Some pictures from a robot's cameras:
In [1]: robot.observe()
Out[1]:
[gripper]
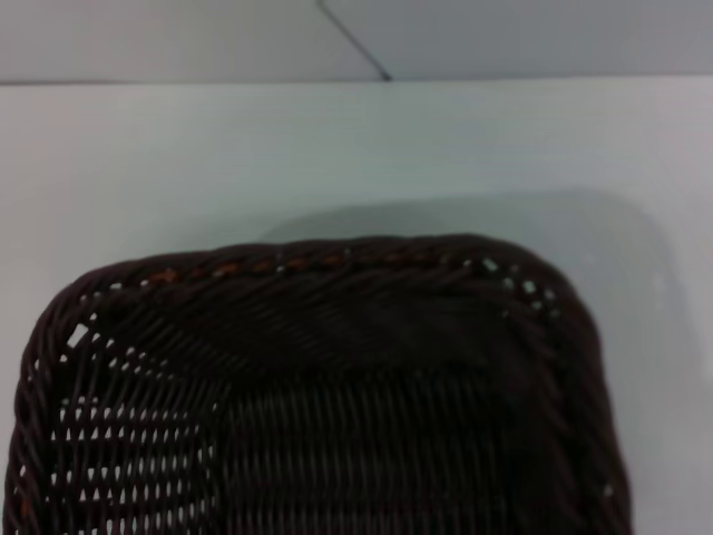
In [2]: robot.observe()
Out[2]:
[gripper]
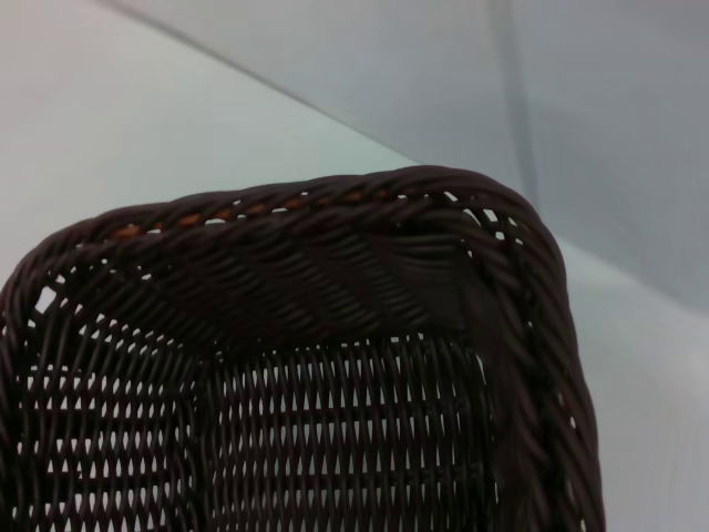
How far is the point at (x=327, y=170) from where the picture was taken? Approximately 46.2 centimetres.
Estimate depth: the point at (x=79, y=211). Close to 50.7 centimetres.
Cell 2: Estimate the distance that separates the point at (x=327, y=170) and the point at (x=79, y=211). 19.5 centimetres
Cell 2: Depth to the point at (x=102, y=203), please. Maybe 50.1 centimetres.
